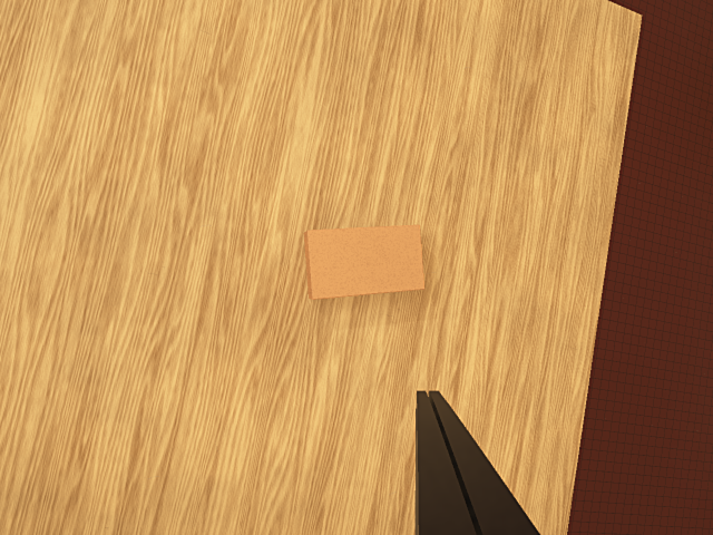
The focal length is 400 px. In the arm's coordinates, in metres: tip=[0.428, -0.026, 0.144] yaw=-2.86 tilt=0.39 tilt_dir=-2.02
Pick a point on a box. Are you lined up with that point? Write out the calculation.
Box: at (363, 261)
Where the gripper would land: (314, 319)
Offset right in the image ≈ 0.035 m
Offset up in the image ≈ 0.047 m
Image right, in the arm's axes = (cos(yaw), sin(yaw)) = (cos(-2.86), sin(-2.86)) = (-0.961, -0.278)
Image up, in the arm's axes = (-sin(yaw), cos(yaw)) = (0.278, -0.961)
Move = offset right * image right + offset up * image up = 0.035 * (-0.961, -0.278) + 0.047 * (0.278, -0.961) = (-0.021, -0.055) m
Goal = tip + move = (0.428, -0.026) + (-0.021, -0.055) = (0.407, -0.081) m
Distance to move = sqrt((-0.021)^2 + (-0.055)^2) = 0.059 m
Lined up (within 0.02 m)? 0.059 >= 0.02, so no
